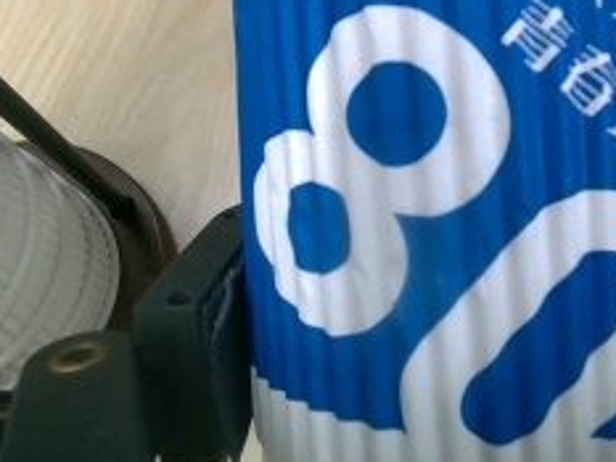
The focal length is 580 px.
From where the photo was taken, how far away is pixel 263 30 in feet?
0.17

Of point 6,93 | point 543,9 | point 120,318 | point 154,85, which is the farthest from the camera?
point 154,85

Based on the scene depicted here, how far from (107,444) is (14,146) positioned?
0.13 meters

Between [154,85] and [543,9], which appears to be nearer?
[543,9]

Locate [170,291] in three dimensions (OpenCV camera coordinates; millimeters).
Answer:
(-15, 7, 68)

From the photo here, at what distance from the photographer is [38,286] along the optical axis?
16.1 cm

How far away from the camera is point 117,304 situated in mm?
198

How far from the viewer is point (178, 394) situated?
0.219 feet

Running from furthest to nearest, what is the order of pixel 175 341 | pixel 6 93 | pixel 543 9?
pixel 6 93, pixel 175 341, pixel 543 9

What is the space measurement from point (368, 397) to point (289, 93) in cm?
2.9

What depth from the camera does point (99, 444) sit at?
0.175 feet

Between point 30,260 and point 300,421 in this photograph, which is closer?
point 300,421

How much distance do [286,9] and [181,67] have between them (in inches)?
8.25

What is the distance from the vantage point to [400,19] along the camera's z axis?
4.4 cm

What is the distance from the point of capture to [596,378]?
0.169ft

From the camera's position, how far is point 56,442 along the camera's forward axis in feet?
0.18

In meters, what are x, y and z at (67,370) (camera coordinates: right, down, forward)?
(-0.024, 0.014, 0.064)

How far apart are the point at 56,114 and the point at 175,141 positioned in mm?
49

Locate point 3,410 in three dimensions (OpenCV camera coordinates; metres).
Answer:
(-0.072, 0.043, 0.155)

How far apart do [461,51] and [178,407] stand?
4.8 centimetres

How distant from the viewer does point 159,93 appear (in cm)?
24.3

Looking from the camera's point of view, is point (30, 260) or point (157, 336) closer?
point (157, 336)

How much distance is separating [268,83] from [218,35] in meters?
0.21
